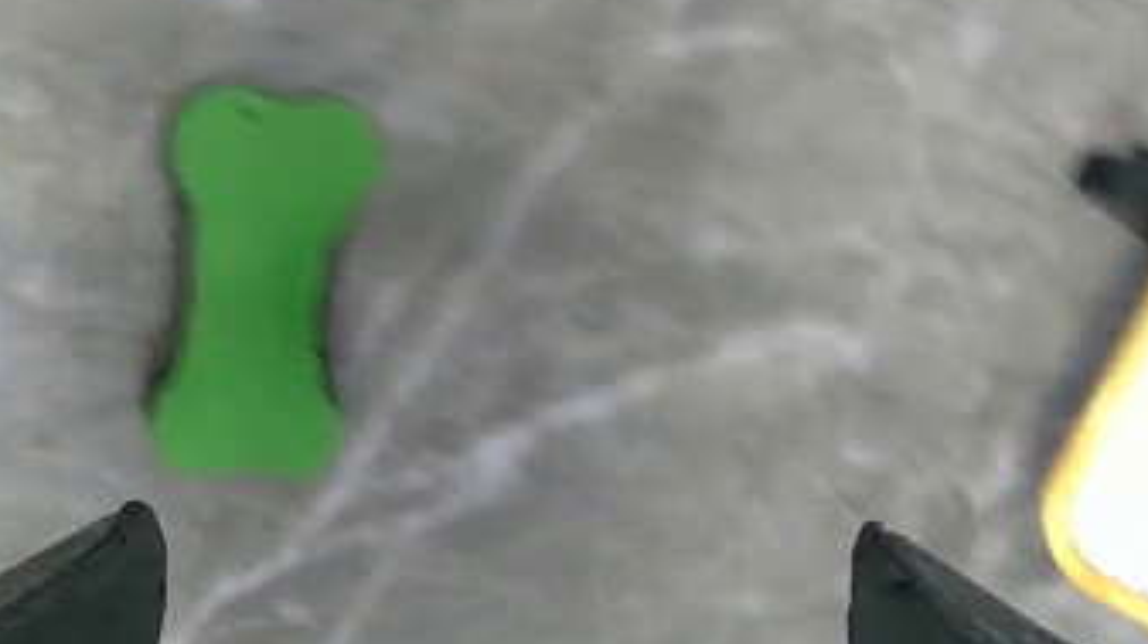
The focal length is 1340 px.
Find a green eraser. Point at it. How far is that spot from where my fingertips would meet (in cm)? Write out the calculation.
Where the fingertips would meet: at (503, 552), depth ≈ 14.9 cm
Green eraser: at (270, 172), depth ≈ 24.4 cm
Forward = object depth − fingertip depth = 24.4 − 14.9 = 9.5 cm
Right of the fingertips ≈ -4.6 cm
Down from the fingertips ≈ -5.8 cm
Distance = √(forward² + right² + down²) = √(9.5² + (-4.6)² + (-5.8)²) = 12.0 cm
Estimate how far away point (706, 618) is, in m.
0.327
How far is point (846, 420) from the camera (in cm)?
32.1
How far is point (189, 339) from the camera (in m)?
0.249
